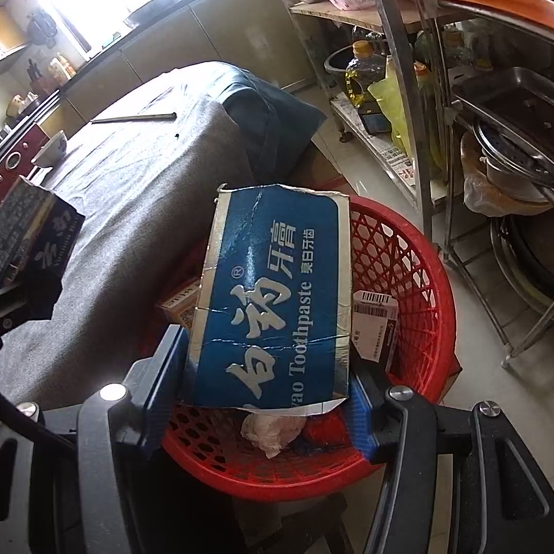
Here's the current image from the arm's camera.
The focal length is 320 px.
Teleop here, how wide is the blue toothpaste carton so I can set the jaws? [centimeters] Return JSON.
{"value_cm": 5.3}
Which one is closer up, the red basket or the blue toothpaste carton? Return JSON.
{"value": "blue toothpaste carton"}
Find the distance between the metal rack and the camera. [centimeters] Return JSON.
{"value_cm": 41.3}
Not the pixel distance, the real one: how far is the blue toothpaste carton @ (273,297) from the metal rack @ (416,87)? [centimeters] Return JSON.
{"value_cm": 48.7}
